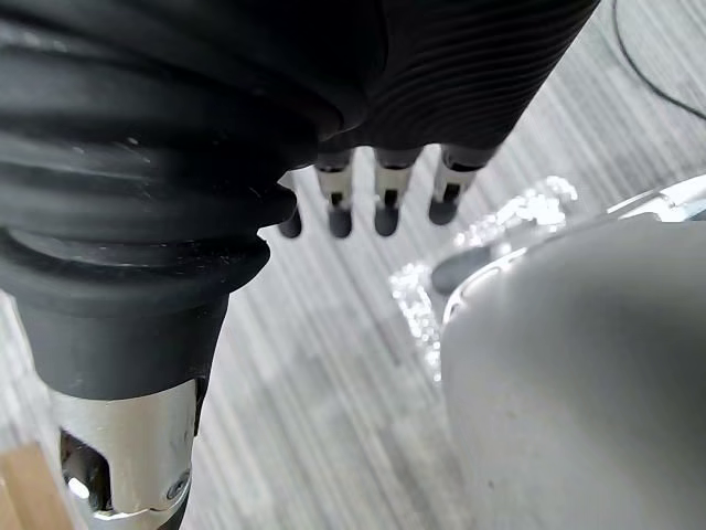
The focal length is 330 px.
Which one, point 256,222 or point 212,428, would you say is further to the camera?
point 212,428

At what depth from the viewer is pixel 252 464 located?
665 mm

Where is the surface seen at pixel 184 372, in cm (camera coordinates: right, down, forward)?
(-3.4, 2.0, 7.0)

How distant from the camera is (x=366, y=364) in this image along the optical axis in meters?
0.602

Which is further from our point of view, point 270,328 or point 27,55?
point 270,328

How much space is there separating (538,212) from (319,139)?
1.847 ft

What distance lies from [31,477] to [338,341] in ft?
2.580

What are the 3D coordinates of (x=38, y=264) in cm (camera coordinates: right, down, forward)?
(-5.0, -0.2, 5.4)

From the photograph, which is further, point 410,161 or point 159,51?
point 410,161

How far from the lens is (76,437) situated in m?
0.062

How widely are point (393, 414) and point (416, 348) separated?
12.5 cm

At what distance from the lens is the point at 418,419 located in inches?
22.95

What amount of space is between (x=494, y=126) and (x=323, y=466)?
0.667 meters

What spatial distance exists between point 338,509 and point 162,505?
667 mm

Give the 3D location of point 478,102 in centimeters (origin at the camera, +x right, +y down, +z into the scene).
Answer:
(3.3, -4.4, 8.4)

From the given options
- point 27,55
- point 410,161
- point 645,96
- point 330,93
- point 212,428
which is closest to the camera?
point 27,55

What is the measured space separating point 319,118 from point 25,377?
112.2 centimetres

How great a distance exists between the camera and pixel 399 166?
126mm

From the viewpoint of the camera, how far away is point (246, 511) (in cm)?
67.3

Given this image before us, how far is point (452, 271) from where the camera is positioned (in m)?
0.568

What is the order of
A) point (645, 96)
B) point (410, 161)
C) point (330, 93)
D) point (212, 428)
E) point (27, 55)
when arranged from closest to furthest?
point (27, 55)
point (330, 93)
point (410, 161)
point (645, 96)
point (212, 428)

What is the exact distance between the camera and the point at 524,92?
0.086 metres

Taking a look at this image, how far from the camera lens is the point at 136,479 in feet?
0.221
